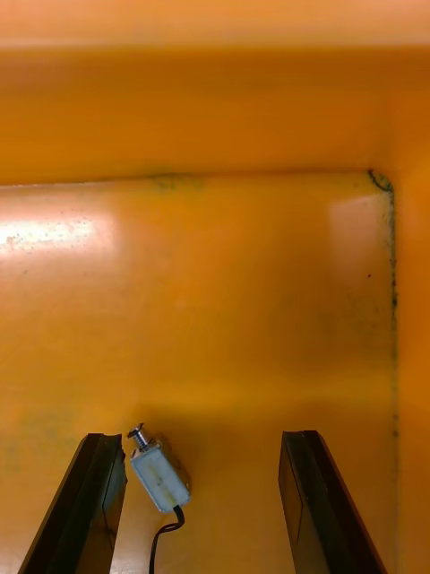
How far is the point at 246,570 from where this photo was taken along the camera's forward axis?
0.415 ft

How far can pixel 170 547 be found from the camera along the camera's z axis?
124 millimetres

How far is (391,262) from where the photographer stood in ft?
0.408

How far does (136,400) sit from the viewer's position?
0.121 m

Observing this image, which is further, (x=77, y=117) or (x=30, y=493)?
(x=30, y=493)

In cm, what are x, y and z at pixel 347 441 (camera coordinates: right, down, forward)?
(5.1, 5.9, 12.7)

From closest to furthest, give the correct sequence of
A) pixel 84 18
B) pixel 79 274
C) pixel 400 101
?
pixel 84 18, pixel 400 101, pixel 79 274

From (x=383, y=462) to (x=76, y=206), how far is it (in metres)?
0.142

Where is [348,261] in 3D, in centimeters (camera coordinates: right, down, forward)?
(5.0, -0.6, 12.3)

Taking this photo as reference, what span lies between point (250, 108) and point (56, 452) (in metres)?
0.123

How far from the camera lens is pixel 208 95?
70mm

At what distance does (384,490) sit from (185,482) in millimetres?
75

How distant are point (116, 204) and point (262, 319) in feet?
0.207

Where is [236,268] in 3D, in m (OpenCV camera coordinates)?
(0.010, -0.003, 0.121)

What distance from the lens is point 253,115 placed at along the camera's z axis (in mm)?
79

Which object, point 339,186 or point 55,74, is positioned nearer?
point 55,74

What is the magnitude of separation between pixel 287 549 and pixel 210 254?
4.36 inches

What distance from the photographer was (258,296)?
122mm

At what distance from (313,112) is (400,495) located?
136mm

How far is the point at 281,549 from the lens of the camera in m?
0.127

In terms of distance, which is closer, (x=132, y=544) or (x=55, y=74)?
(x=55, y=74)

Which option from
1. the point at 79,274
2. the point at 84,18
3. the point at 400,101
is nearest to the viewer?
the point at 84,18

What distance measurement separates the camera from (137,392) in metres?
0.121
